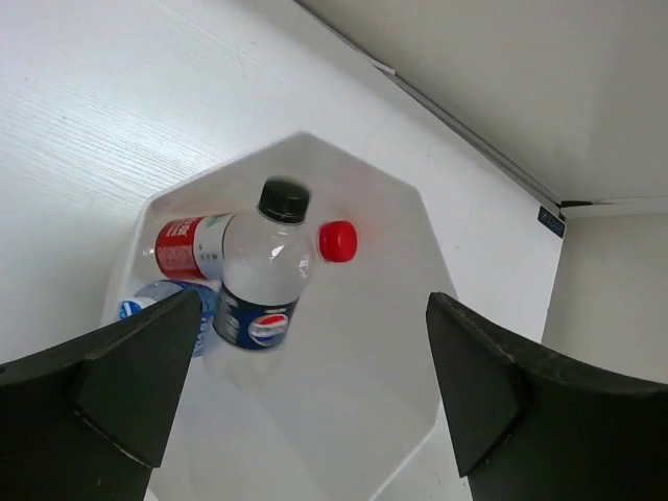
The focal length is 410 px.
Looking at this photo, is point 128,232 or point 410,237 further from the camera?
point 128,232

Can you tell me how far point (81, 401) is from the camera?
79 millimetres

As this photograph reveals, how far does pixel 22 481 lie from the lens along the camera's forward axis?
0.068m

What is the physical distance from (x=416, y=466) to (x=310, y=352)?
429 mm

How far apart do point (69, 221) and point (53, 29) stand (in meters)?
0.183

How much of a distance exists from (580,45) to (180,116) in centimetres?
46.7

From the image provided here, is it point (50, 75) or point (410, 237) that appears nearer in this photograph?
point (410, 237)

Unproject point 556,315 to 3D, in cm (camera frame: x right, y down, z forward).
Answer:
(51.4, 13.6, 90.6)

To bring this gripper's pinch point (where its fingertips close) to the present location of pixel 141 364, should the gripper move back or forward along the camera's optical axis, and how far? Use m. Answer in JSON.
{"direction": "back", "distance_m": 0.046}

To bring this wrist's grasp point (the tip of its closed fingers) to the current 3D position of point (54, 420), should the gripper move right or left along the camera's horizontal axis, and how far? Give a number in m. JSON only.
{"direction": "left", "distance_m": 0.042}

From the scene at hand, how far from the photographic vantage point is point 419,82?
24.90 inches

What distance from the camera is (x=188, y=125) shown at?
0.458 metres

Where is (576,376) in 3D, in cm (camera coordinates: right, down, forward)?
(4.5, 2.2, 7.3)

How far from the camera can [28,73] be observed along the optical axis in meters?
0.377

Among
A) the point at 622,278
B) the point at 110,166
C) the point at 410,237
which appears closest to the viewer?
the point at 410,237

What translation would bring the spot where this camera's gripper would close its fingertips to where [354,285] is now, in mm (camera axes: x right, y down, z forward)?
(29, 9, 191)

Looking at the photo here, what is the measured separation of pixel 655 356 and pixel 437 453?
44.3cm

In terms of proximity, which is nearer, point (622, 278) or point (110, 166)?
point (110, 166)

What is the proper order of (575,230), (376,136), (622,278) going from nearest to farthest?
(376,136) → (622,278) → (575,230)

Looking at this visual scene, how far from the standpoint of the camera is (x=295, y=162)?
0.232m

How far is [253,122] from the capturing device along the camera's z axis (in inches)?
19.64

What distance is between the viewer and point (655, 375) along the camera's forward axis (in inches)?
28.86

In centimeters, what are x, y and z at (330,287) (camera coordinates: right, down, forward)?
(0.4, 2.9, 35.7)

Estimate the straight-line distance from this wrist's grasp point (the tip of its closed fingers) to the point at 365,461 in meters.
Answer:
0.173

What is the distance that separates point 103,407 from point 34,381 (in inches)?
0.90

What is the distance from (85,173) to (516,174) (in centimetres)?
72.6

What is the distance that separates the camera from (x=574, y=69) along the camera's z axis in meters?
0.510
